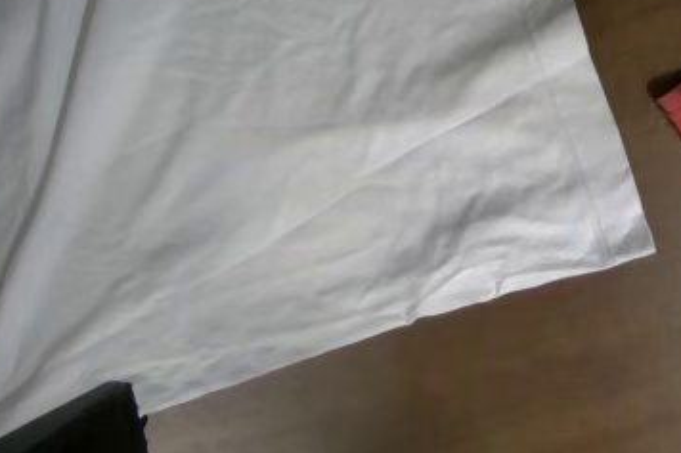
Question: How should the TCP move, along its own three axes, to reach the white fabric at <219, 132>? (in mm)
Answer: left 124, down 48, forward 270

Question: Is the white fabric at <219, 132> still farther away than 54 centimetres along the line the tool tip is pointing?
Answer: No.

